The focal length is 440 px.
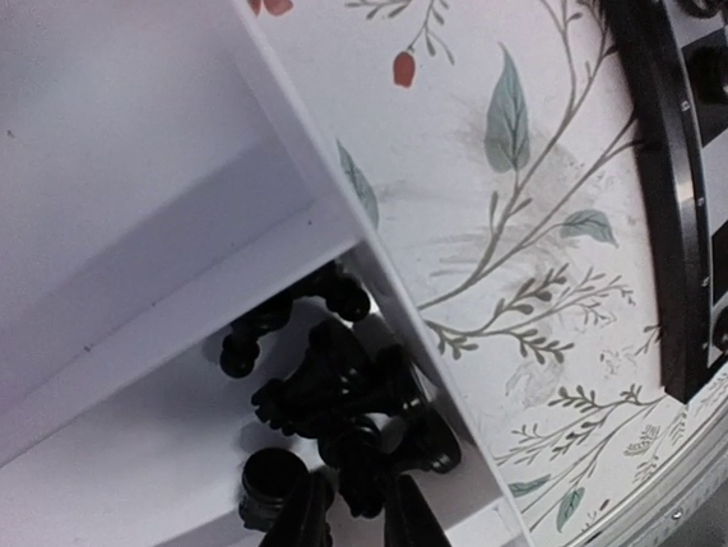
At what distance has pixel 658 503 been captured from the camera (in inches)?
8.20

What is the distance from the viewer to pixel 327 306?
9.7 cm

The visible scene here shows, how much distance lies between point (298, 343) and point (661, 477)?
0.23 metres

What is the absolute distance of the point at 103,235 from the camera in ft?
0.27

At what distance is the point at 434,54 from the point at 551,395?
11.4 centimetres

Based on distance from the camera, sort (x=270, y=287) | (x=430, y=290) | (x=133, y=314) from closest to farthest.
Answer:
(x=270, y=287), (x=133, y=314), (x=430, y=290)

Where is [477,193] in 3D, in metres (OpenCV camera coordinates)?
(0.028, -0.020, 0.105)

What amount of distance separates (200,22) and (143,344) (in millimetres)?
65

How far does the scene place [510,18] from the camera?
0.09 meters

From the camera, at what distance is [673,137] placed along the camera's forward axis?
0.10m

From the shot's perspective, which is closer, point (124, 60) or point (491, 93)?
point (124, 60)

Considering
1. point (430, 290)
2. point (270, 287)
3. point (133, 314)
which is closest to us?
point (270, 287)

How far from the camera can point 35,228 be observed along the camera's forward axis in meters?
0.08

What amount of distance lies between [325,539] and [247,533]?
69 millimetres

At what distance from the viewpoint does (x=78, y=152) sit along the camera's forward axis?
7.6 centimetres

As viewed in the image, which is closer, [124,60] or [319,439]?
[124,60]

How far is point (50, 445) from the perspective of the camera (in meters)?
0.09

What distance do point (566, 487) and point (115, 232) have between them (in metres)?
0.19

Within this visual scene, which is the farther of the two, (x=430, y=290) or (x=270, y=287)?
(x=430, y=290)

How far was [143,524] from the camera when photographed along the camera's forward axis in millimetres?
109

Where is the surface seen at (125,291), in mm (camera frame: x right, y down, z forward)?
(-53, 4, 88)

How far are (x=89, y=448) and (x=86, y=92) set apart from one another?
0.299 feet

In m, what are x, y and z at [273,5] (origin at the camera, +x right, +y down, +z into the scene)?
(-0.019, -0.057, 0.079)
